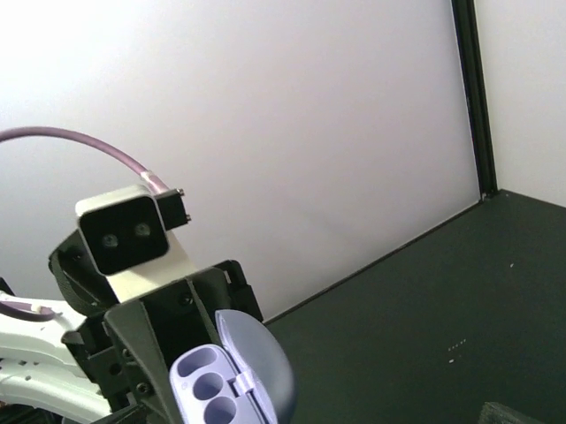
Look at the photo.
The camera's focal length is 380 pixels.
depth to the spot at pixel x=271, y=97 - 67.9 cm.
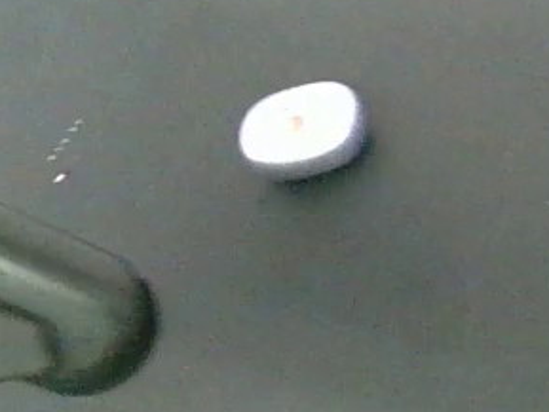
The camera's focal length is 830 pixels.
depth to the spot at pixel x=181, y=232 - 42.8 cm.
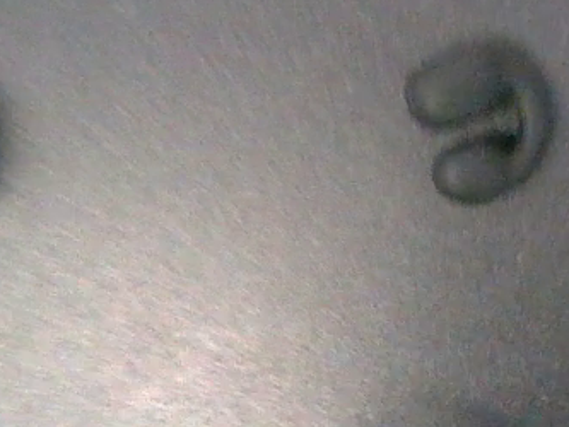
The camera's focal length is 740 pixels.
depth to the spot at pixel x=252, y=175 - 14.4 cm.
